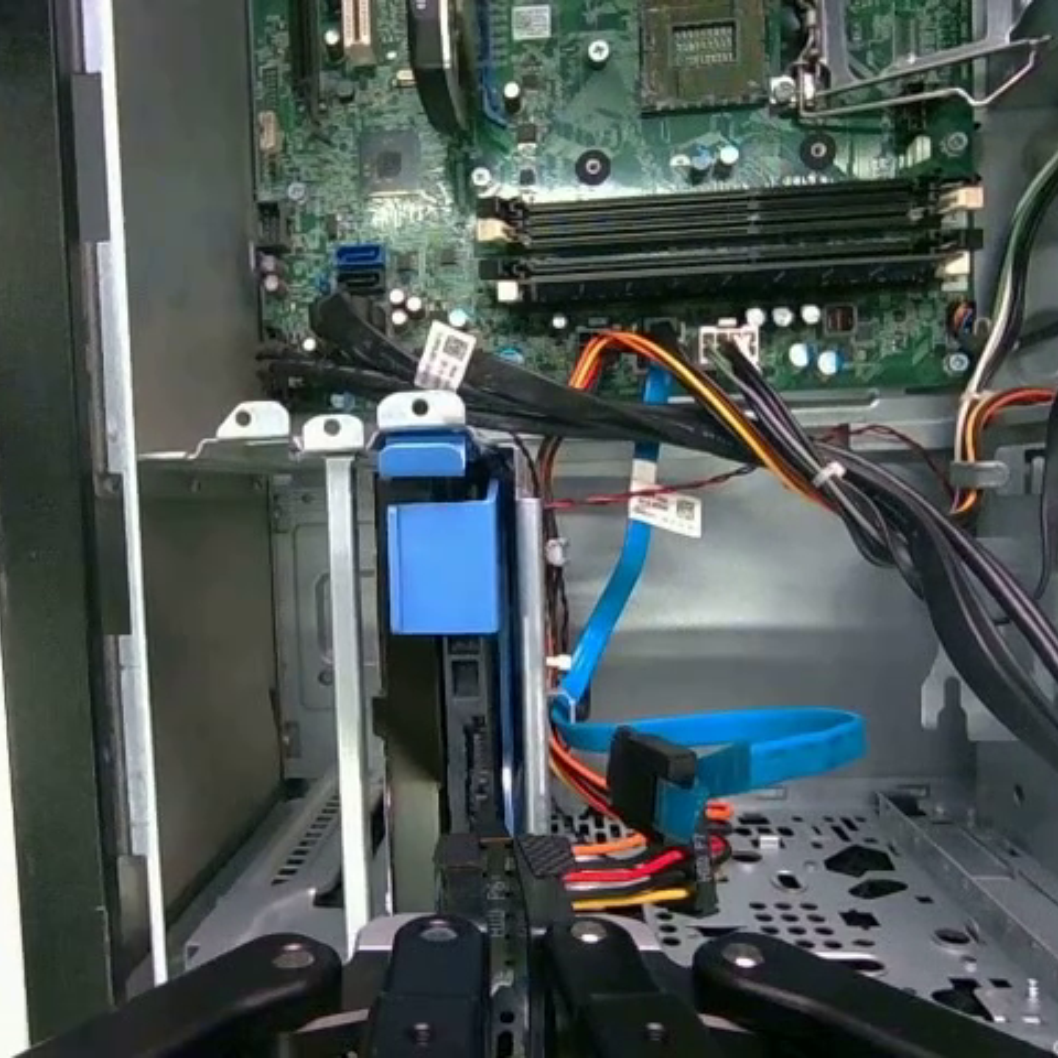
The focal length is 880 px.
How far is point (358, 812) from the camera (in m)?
0.18
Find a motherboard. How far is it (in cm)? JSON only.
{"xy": [532, 177], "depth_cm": 30.8}
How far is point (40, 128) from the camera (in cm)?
16.3
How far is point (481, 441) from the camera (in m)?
0.18
